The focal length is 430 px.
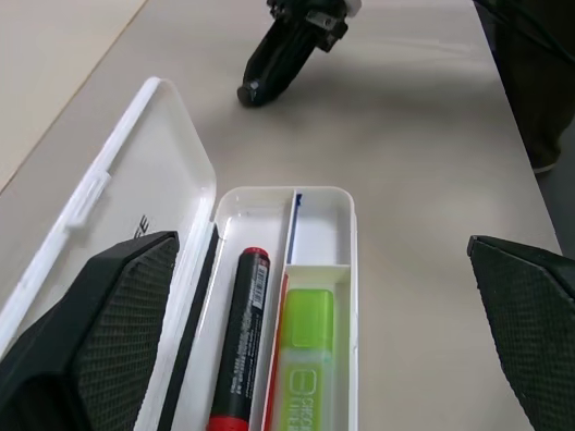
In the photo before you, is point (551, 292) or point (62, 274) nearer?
point (551, 292)

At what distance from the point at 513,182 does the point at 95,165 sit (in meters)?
0.24

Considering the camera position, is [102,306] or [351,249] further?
[351,249]

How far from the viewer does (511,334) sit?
0.08 meters

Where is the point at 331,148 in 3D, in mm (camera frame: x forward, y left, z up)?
(308, -32, 48)

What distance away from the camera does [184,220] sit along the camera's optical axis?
0.24 metres

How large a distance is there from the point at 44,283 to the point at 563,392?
136mm

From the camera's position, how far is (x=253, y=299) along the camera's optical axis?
215 millimetres

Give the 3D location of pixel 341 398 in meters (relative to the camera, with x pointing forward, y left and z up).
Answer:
(0.186, -0.024, -0.080)

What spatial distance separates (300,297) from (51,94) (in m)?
0.34

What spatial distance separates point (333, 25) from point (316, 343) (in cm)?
23.6

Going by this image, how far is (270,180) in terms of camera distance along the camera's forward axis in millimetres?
298

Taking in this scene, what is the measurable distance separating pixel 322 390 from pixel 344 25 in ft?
0.86

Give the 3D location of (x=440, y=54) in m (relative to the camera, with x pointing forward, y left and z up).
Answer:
(0.380, -0.137, 0.144)

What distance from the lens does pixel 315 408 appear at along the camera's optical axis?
0.18m

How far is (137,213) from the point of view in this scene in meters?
0.19

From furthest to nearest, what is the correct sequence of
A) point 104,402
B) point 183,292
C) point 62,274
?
point 183,292, point 62,274, point 104,402

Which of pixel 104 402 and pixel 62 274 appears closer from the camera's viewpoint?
pixel 104 402

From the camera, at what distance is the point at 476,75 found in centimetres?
35.5

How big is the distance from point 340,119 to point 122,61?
24.7 cm

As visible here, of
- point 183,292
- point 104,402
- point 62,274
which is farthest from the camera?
point 183,292

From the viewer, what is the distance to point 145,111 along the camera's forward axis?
19.6 centimetres

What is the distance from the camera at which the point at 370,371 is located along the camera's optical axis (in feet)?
0.65
